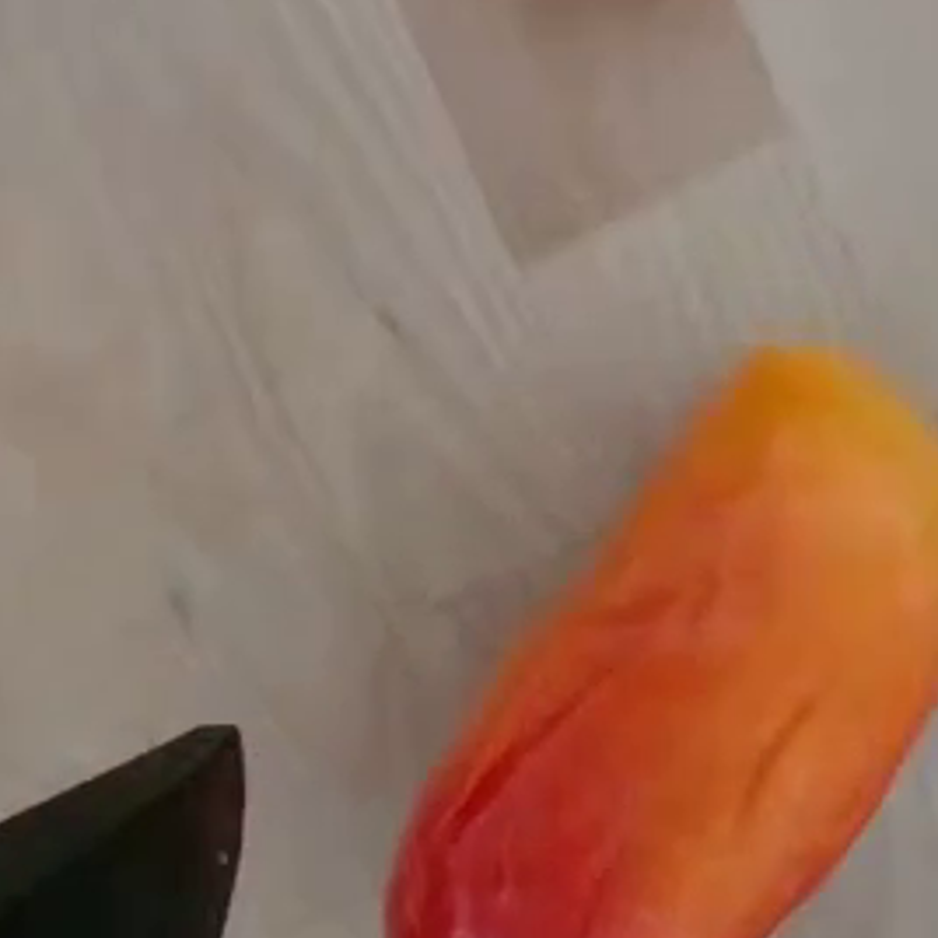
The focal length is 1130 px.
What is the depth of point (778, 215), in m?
0.180
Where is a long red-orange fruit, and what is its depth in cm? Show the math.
Position in the image: (691, 719)
Edge pixels: (541, 623), (843, 855)
Span in the image = sqrt((843 - 541)^2 + (855 - 623)^2) = 381 px
Actual span ≈ 5.1 cm
Distance from the camera = focal length * actual span / span in the image = 1130 * 5.1 / 381 = 15.1 cm
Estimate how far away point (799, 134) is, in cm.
17.7
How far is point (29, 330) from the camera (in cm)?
19.5
